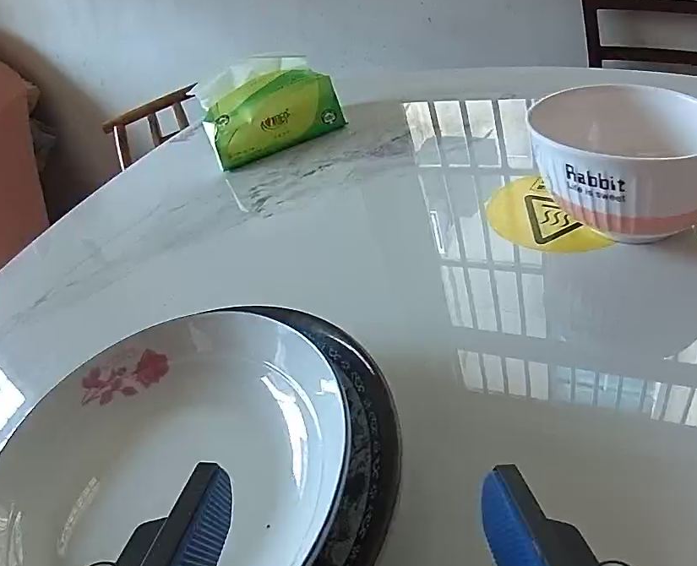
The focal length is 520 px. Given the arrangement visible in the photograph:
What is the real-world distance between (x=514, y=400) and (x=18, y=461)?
22.3cm

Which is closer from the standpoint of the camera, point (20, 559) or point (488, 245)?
point (20, 559)

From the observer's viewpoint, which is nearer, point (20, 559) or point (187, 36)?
point (20, 559)

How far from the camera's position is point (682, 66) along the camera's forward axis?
853 mm

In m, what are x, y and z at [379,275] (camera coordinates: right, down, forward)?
(0.017, -0.004, 0.292)

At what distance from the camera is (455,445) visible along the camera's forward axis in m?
0.187

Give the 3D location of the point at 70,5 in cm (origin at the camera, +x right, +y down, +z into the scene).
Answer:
(-103.5, -107.9, 156.0)

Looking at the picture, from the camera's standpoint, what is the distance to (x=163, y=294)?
35.0 centimetres

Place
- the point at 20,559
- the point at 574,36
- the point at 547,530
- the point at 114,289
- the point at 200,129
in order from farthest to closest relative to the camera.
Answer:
the point at 574,36, the point at 200,129, the point at 114,289, the point at 20,559, the point at 547,530

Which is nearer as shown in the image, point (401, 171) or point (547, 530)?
point (547, 530)

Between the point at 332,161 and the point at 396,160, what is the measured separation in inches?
2.52

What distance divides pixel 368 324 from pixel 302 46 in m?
1.247

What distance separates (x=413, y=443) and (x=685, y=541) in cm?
10.9

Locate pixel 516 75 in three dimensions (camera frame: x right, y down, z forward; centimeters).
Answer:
(18.7, -23.9, 53.6)

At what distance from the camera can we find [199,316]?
23.0 cm

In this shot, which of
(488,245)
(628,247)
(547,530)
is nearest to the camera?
(547,530)

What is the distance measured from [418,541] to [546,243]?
18.1 cm

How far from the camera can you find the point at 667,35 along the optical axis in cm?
84.0

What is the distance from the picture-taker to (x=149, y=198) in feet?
1.771

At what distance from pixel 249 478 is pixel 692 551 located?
0.524 ft

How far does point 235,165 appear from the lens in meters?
0.512

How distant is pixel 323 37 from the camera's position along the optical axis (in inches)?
49.61

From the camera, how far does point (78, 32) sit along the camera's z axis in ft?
5.373
